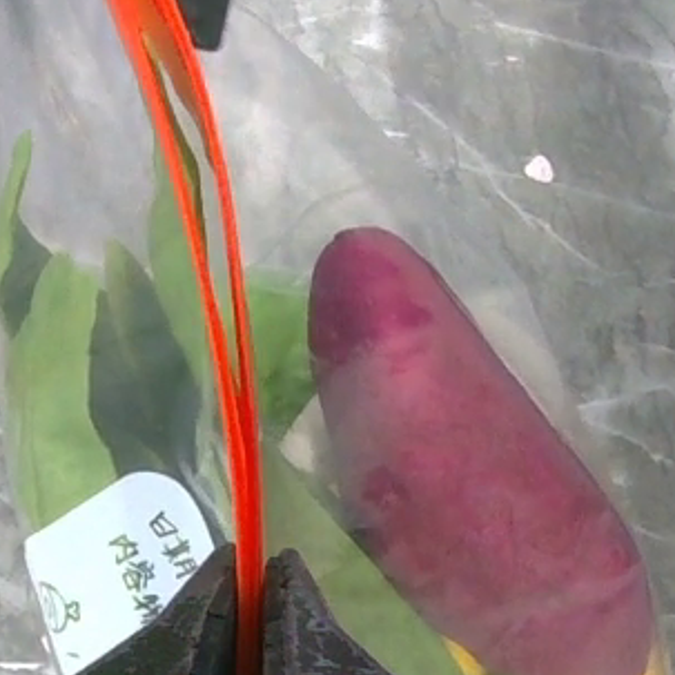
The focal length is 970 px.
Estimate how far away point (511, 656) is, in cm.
19.1
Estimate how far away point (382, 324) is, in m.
0.181
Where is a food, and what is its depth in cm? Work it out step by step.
Position in the image: (477, 511)
Edge pixels: (368, 549), (542, 416)
Size in pixels = √((542 - 368)² + (549 - 416)²) = 219 px
Actual size ≈ 4.4 cm
Depth = focal length × actual size / size in pixels = 970 × 4.4 / 219 = 19.5 cm
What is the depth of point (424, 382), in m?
0.181
